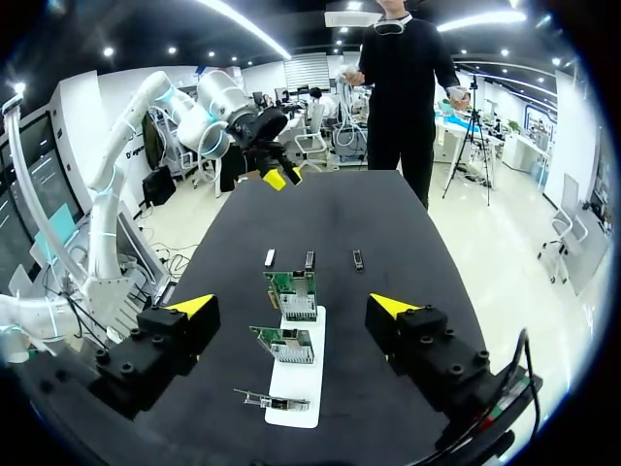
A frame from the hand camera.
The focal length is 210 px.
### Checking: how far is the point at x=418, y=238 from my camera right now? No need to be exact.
About 18 in.

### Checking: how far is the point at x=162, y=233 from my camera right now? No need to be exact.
About 83 in.

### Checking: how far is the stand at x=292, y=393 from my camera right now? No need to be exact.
About 9 in.

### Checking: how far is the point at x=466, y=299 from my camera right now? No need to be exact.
About 12 in.

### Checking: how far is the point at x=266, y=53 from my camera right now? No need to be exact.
About 170 in.

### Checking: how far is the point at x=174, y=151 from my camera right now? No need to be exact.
About 119 in.

